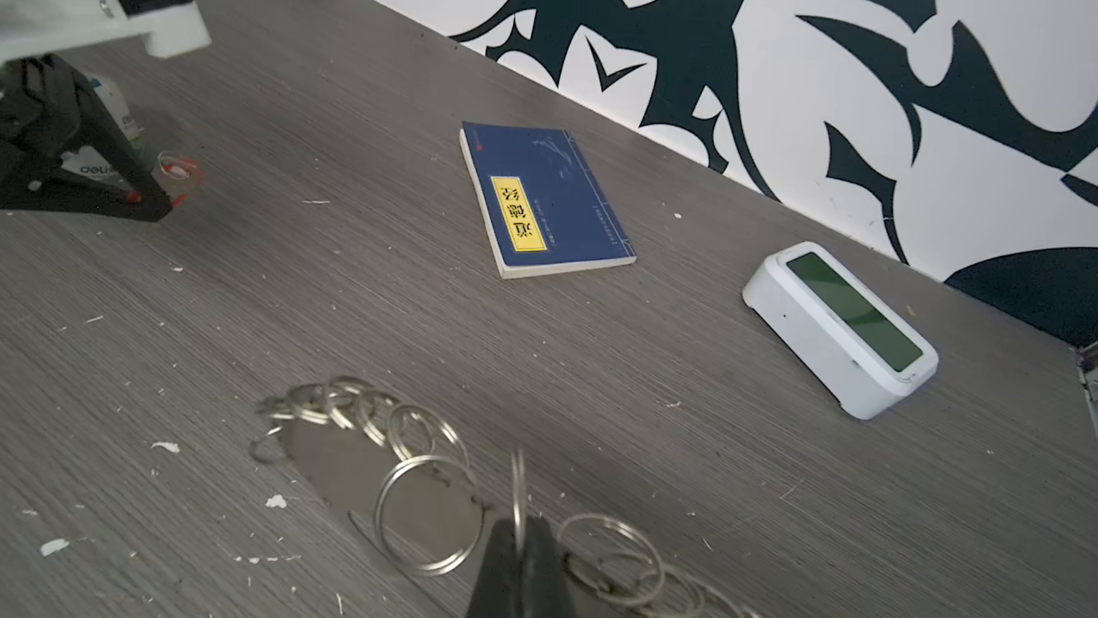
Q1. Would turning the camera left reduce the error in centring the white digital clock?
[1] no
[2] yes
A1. 1

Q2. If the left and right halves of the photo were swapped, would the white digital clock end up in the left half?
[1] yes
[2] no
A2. 1

